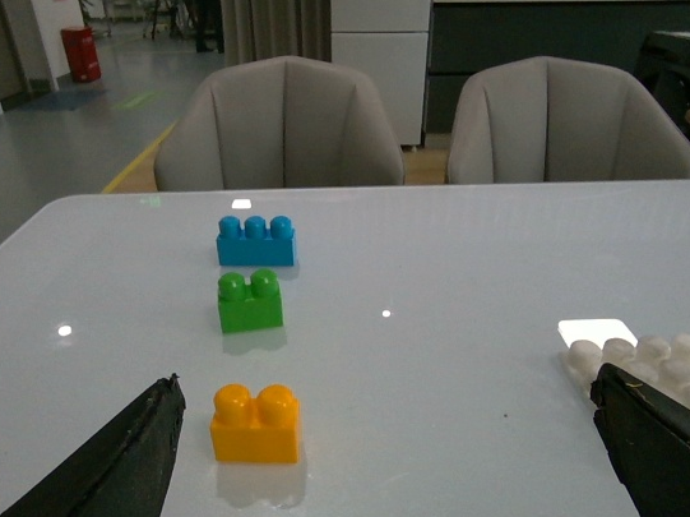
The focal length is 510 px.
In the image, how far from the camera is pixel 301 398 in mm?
441

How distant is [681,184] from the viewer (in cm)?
90.2

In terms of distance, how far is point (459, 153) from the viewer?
3.247ft

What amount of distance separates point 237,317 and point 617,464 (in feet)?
1.46

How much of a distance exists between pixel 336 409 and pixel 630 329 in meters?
0.32

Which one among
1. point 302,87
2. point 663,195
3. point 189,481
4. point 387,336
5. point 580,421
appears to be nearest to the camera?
point 189,481

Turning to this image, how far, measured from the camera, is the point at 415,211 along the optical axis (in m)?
0.81

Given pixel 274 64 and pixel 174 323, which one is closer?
pixel 174 323

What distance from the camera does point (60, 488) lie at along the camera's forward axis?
6.8cm

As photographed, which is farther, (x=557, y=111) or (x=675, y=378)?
(x=557, y=111)

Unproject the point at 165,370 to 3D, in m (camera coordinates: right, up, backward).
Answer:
(-0.170, -0.106, -0.473)

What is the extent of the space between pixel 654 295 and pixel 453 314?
0.24 m

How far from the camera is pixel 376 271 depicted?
2.088 ft

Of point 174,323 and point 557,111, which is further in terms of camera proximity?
point 557,111

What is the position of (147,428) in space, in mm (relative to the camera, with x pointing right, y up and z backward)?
(-33, -28, -82)

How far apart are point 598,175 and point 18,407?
1.07 metres

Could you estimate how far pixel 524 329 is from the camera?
0.53m

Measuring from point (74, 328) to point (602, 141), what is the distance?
3.306ft

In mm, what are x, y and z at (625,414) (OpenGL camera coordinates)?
(50, -28, -91)

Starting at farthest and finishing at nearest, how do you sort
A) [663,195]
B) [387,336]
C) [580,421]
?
[663,195], [387,336], [580,421]

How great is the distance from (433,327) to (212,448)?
0.25m

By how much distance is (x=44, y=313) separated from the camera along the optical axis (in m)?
0.56

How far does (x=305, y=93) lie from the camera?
103.0 cm
